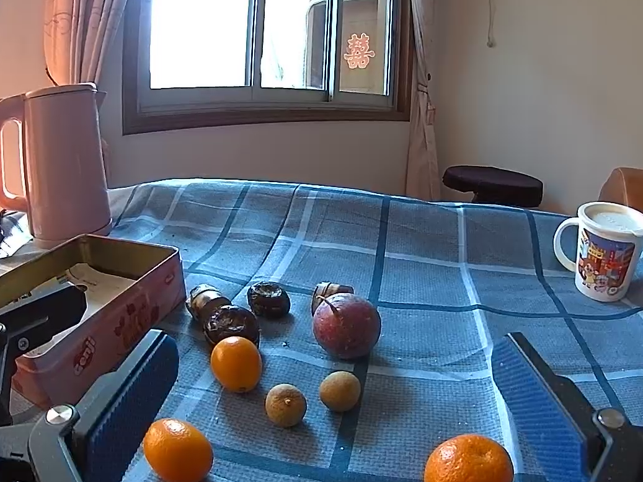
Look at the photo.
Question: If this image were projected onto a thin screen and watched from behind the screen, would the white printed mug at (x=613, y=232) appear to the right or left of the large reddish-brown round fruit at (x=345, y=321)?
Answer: Left.

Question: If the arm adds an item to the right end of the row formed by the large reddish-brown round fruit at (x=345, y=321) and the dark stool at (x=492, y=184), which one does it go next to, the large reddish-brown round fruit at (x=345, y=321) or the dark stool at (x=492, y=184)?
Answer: The dark stool.

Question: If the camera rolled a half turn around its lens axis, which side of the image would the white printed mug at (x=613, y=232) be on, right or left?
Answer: Left.

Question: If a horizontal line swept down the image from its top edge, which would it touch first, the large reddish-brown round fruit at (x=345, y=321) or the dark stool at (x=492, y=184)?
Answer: The dark stool.

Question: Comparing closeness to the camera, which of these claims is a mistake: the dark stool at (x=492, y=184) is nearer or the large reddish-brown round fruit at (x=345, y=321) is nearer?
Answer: The dark stool is nearer.

